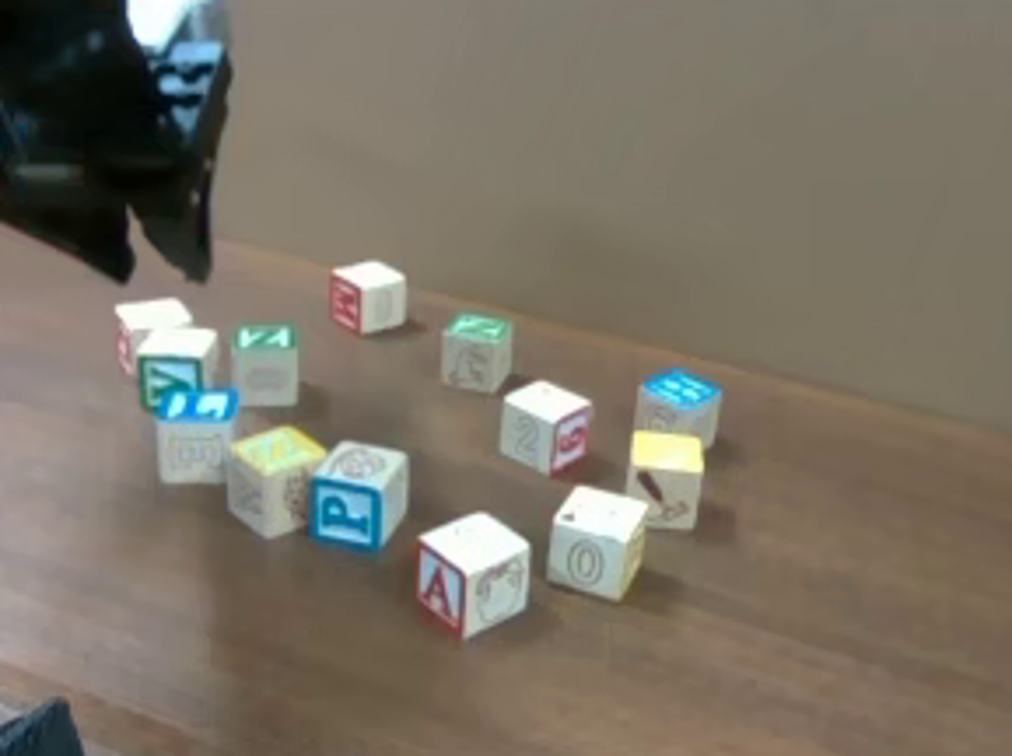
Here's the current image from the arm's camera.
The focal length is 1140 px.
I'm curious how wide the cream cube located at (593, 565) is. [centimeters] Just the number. 3.4
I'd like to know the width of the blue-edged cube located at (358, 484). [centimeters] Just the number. 3.5
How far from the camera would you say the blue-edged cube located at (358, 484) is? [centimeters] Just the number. 43.4
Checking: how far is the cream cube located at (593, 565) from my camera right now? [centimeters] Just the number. 42.8
